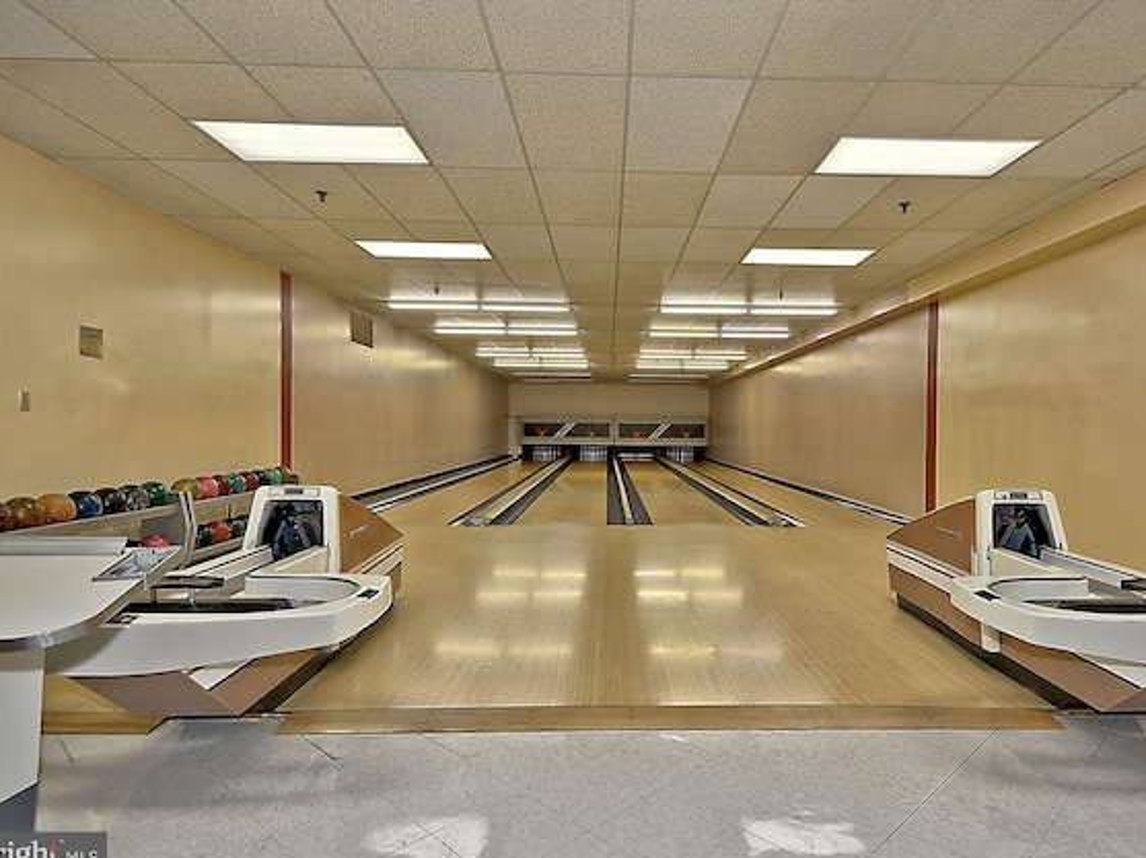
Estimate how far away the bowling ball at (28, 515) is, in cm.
310.5
